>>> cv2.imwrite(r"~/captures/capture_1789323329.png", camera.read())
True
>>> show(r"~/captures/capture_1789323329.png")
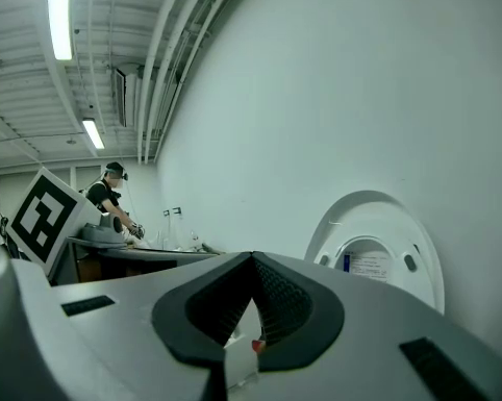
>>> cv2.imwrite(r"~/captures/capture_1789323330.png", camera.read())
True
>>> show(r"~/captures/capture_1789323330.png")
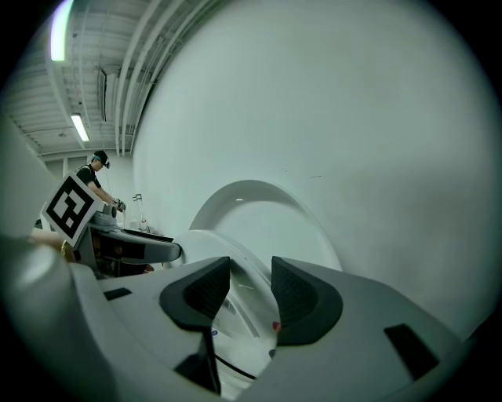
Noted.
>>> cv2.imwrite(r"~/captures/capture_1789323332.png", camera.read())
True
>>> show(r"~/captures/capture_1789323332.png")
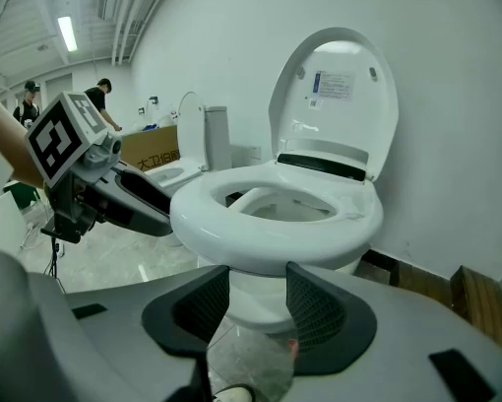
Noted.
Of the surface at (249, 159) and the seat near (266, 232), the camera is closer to the seat near (266, 232).
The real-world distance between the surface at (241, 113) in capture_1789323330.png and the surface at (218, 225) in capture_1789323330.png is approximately thirty-one centimetres.
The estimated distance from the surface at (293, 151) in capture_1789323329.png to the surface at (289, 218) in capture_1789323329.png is thirty centimetres.
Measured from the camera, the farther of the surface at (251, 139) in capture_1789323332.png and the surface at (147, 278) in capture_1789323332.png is the surface at (251, 139) in capture_1789323332.png.
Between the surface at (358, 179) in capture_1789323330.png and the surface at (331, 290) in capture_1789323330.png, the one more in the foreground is the surface at (331, 290) in capture_1789323330.png.
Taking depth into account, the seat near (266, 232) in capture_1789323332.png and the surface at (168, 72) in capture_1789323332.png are two hundred thirteen centimetres apart.
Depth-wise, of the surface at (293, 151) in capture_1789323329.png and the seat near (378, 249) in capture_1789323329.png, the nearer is the seat near (378, 249) in capture_1789323329.png.
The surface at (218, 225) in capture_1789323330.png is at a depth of twenty-eight centimetres.
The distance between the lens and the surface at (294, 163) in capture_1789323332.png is forty-eight centimetres.
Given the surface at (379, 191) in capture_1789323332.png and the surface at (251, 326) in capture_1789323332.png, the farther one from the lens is the surface at (379, 191) in capture_1789323332.png.
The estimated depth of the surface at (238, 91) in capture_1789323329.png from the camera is eighty-five centimetres.
